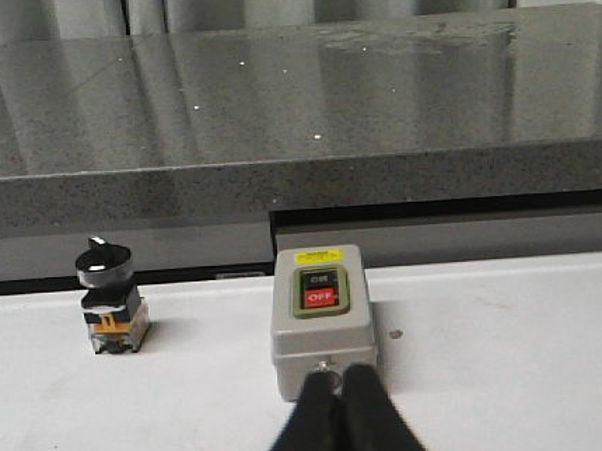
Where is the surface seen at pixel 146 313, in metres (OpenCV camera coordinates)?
(-0.105, 0.060, 0.476)

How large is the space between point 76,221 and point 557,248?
368 mm

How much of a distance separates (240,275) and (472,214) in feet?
0.618

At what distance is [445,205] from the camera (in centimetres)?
53.1

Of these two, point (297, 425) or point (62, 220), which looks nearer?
point (297, 425)

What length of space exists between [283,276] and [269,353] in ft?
0.174

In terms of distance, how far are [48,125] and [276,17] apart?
55.0 cm

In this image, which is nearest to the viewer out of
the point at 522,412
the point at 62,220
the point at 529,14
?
the point at 522,412

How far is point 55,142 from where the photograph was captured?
1.914 feet

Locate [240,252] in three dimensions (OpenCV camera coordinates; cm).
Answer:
(-4.7, 2.1, 54.0)

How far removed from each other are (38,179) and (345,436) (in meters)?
0.462

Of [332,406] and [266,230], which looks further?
[266,230]

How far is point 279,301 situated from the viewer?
16.08 inches

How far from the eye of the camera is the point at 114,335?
1.489 feet

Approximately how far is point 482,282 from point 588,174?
10.9 centimetres

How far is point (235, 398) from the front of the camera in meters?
0.409

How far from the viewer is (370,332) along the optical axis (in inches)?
15.00

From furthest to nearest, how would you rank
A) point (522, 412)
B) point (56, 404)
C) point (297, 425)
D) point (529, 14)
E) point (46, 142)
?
1. point (529, 14)
2. point (46, 142)
3. point (56, 404)
4. point (522, 412)
5. point (297, 425)

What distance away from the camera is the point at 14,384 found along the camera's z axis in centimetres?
44.3

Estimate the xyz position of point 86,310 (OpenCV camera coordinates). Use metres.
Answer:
(-0.136, 0.054, 0.445)

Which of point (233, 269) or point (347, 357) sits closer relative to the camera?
point (347, 357)

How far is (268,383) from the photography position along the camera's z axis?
0.420 meters

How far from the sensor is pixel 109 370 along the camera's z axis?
44.7 cm
